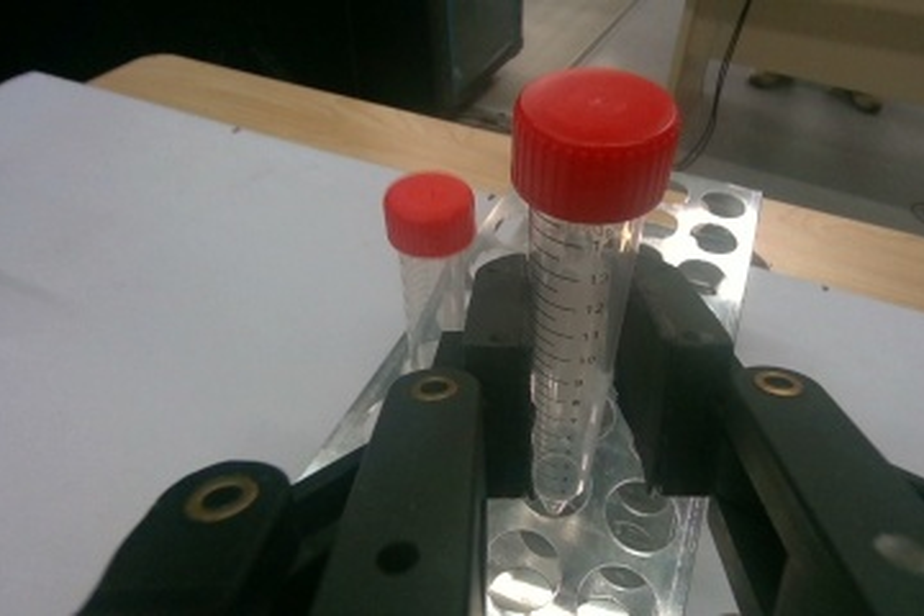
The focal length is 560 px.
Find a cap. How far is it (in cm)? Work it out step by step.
Position in the image: (596, 124)
Edge pixels: (515, 141), (674, 149)
Size in pixels = √((674 - 515)² + (149 - 141)²) = 159 px
True size ≈ 1.9 cm
Depth = focal length × true size / size in pixels = 560 × 1.9 / 159 = 6.7 cm
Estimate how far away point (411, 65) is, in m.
1.44
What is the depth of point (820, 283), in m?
0.31
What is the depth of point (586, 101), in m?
0.07
